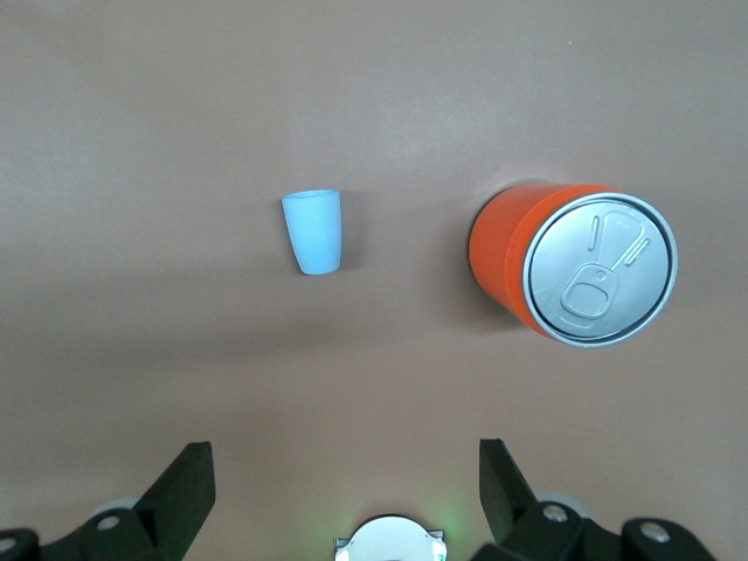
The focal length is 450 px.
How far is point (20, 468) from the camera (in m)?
0.724
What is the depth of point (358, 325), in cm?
68.8
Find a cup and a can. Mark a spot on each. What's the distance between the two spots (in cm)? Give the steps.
Cup: at (312, 213), depth: about 58.2 cm
Can: at (577, 260), depth: about 46.2 cm
Offset in the image plane: about 29.6 cm
Depth offset = 58.2 - 46.2 = 12.0 cm
Total distance = sqrt(offset in the image plane^2 + depth offset^2) = sqrt(29.6^2 + 12.0^2) = 31.9 cm
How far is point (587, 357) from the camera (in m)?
0.710
